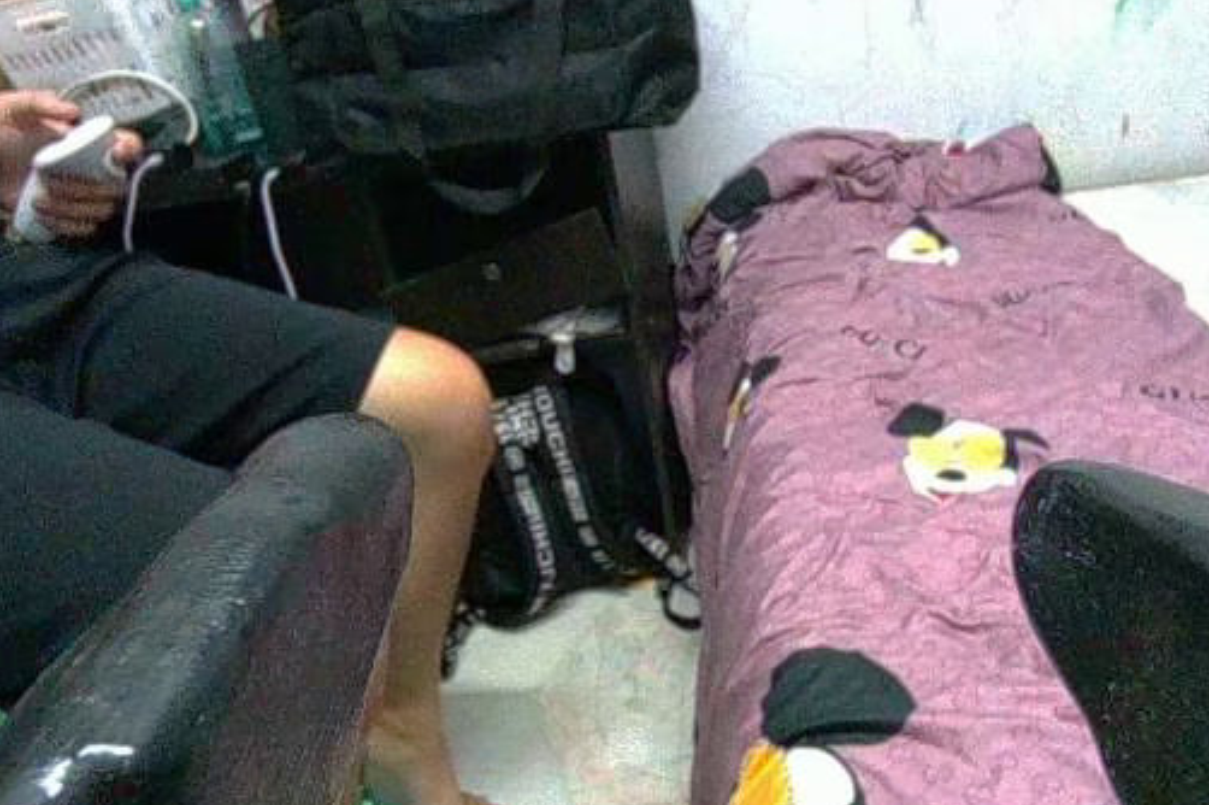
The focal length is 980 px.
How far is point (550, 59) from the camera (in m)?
1.00
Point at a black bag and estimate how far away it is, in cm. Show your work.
Position in the image: (569, 495)
Opposite edges: (579, 372), (579, 589)
Span in the image = 589 - 372 = 217 px
Real span ≈ 29.4 cm
Distance from the camera = focal length * real span / span in the image = 980 * 29.4 / 217 = 132.8 cm
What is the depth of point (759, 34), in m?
1.39
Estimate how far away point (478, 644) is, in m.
1.30
